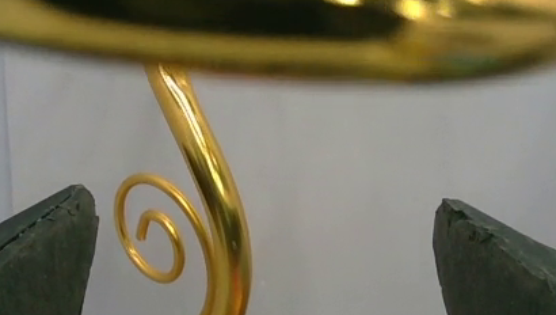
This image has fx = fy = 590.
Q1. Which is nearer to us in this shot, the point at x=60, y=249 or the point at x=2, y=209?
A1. point at x=60, y=249

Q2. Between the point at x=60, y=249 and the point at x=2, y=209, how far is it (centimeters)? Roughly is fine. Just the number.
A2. 29

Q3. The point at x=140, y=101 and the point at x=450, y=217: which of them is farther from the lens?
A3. point at x=140, y=101

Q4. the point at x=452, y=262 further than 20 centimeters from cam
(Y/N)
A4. N.

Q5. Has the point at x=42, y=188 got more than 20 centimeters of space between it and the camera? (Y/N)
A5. Y.

